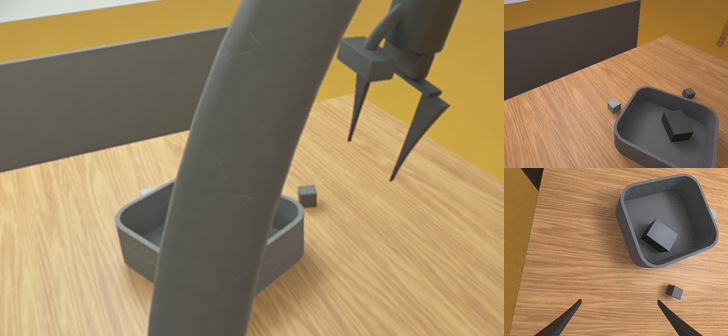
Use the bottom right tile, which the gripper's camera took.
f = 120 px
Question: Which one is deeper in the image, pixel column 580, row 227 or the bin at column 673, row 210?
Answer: the bin at column 673, row 210

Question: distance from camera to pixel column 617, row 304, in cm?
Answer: 30.4 cm

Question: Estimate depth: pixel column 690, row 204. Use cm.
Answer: 34.7 cm

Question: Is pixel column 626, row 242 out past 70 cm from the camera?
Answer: no

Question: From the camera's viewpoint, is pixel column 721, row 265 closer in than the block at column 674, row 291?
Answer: no

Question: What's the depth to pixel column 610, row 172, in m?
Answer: 0.341 m

